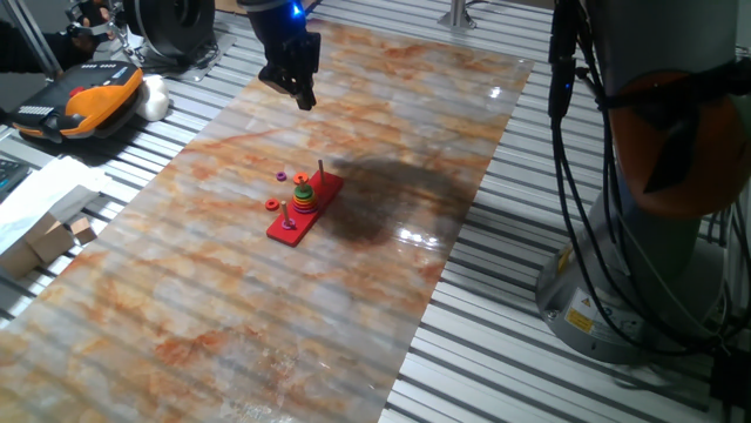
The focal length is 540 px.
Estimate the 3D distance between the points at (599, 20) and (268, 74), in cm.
42.9
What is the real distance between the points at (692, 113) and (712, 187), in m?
0.07
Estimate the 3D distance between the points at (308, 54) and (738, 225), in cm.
57.0
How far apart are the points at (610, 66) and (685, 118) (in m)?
0.08
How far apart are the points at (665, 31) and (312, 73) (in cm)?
49.8
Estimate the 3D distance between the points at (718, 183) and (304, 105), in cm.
55.3
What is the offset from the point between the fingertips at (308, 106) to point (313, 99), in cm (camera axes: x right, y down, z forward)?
1.0, -1.0, -0.6
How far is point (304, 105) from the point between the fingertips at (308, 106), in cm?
2.0
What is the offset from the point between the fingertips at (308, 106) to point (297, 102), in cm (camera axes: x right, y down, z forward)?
-1.3, 0.0, -2.7
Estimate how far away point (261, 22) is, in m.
0.71
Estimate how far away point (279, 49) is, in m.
0.74
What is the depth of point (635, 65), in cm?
46.8
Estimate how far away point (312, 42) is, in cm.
80.4
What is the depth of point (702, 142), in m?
0.46
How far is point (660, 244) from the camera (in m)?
0.53
